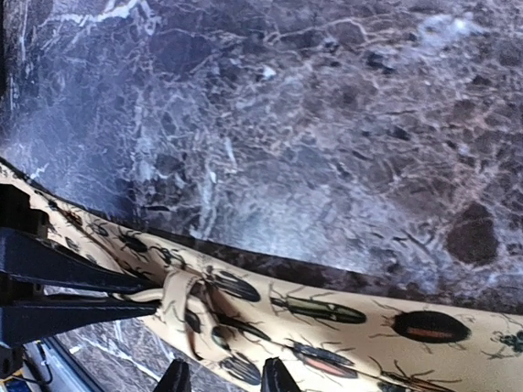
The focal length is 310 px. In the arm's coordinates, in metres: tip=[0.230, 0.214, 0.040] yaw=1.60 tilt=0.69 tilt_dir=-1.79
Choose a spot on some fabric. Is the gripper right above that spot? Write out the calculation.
Fabric: pixel (376, 364)
Spot straight below the gripper: (270, 332)
Error right in the picture ≈ 0.042 m
Error up in the picture ≈ 0.003 m
Picture right, in the arm's axes = (cos(yaw), sin(yaw)) = (cos(1.60), sin(1.60)) = (-0.029, 1.000)
Picture up, in the arm's axes = (-sin(yaw), cos(yaw)) = (-1.000, -0.029)
Move = error right * picture right + error up * picture up = 0.042 * (-0.029, 1.000) + 0.003 * (-1.000, -0.029) = (-0.004, 0.042) m
Goal = tip + move = (0.230, 0.214) + (-0.004, 0.042) = (0.226, 0.256) m
Length of the move = sqrt((-0.004)^2 + 0.042^2) = 0.042 m
Lined up (within 0.02 m)? 0.042 >= 0.02, so no
